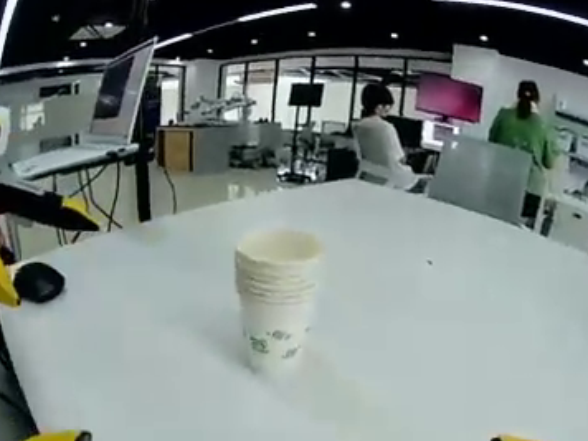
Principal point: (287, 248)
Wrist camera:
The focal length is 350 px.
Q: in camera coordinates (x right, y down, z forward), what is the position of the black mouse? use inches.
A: (-13.7, 0.5, 15.6)
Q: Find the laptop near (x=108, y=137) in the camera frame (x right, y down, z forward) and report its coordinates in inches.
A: (-17.1, -12.9, 28.2)
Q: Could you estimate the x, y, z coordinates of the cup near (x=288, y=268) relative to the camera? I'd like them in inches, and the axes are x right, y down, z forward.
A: (0.0, -0.1, 10.3)
